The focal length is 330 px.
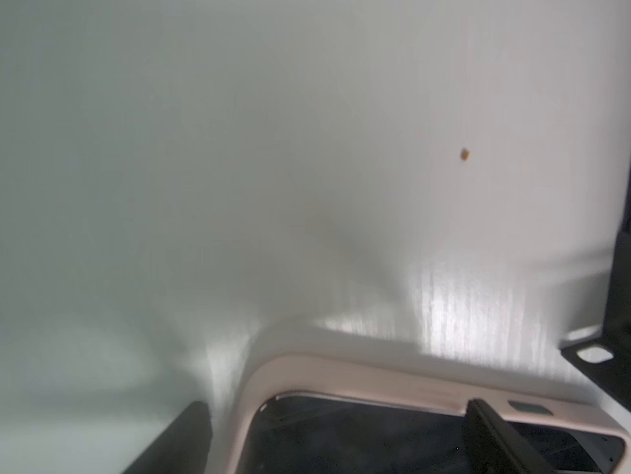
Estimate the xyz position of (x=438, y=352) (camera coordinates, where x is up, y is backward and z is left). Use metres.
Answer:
(-0.036, -0.107, -0.041)

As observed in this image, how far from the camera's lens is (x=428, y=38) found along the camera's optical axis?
76mm

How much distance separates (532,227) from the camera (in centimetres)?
9.7

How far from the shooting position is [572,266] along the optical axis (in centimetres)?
10.4

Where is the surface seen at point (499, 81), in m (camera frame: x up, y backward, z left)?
(0.038, -0.082, -0.049)

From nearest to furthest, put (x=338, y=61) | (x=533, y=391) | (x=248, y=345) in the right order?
(x=338, y=61)
(x=248, y=345)
(x=533, y=391)

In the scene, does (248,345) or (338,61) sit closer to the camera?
(338,61)

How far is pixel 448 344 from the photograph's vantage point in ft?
0.350

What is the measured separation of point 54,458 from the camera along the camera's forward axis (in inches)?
3.89

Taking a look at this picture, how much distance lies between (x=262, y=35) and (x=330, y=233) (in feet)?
0.154

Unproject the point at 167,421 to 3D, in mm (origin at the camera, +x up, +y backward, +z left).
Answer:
(-51, -100, 43)

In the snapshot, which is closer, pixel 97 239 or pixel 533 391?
pixel 97 239

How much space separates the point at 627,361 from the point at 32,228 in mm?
176

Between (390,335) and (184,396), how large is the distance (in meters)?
0.063

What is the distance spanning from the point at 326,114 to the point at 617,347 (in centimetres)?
12.5

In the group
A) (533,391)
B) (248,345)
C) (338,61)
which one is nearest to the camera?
(338,61)

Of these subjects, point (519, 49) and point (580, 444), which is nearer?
point (519, 49)

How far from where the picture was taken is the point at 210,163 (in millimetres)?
79

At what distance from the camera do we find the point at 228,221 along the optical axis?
0.084 meters

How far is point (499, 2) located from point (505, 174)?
41mm

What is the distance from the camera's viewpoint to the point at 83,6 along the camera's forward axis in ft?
0.220

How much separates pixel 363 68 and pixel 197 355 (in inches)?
3.30

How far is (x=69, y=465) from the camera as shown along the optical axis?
3.95 inches
